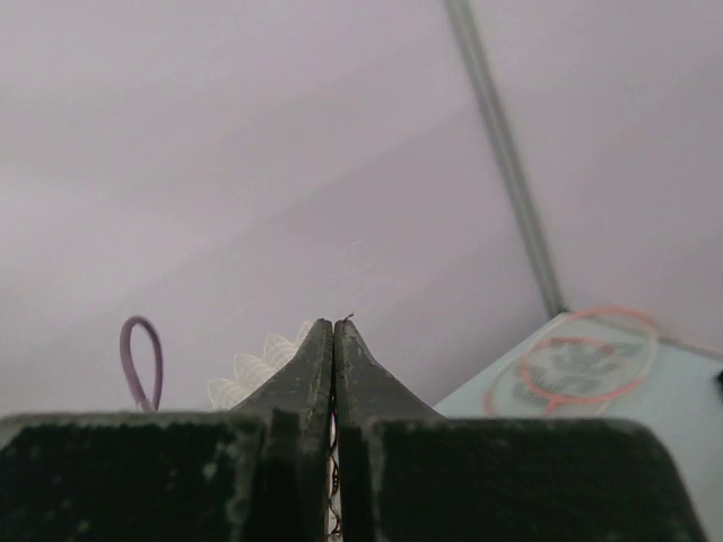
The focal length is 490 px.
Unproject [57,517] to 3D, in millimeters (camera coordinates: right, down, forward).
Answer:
(-19, 16, 30)

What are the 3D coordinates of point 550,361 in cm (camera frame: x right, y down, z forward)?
(32.9, 15.9, 86.6)

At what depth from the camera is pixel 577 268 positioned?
3.034 feet

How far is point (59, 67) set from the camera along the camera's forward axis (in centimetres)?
60.1

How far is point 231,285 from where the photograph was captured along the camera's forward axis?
74.8cm

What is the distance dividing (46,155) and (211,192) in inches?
8.57

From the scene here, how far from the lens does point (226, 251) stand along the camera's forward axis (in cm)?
73.6

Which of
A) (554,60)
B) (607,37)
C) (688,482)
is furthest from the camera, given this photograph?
(554,60)

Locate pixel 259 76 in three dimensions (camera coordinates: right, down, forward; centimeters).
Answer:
(-15.1, -28.7, 70.9)

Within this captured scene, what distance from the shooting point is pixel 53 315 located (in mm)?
651

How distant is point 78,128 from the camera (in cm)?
62.2

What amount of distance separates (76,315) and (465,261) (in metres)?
0.658

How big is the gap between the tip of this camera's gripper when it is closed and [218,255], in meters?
0.621

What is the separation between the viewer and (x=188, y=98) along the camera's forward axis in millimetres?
673

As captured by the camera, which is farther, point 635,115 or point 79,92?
point 635,115

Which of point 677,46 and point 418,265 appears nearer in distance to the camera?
point 677,46

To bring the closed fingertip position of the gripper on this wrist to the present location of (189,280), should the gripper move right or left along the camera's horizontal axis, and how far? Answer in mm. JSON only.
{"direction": "left", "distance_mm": 251}

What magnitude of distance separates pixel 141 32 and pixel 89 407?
0.536m

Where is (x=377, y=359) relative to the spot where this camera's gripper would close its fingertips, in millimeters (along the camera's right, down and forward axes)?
(37, 142, 735)

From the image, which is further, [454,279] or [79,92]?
[454,279]

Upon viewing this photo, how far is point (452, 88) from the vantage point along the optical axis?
2.782 feet

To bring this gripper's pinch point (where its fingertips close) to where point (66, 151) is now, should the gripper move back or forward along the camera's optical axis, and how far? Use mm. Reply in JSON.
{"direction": "forward", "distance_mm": 472}

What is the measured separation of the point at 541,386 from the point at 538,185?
35.7 centimetres

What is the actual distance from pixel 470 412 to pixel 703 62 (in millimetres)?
586

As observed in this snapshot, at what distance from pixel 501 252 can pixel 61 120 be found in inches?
30.06

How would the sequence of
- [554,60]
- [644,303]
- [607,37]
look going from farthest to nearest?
[644,303] > [554,60] > [607,37]

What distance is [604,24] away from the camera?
2.129 feet
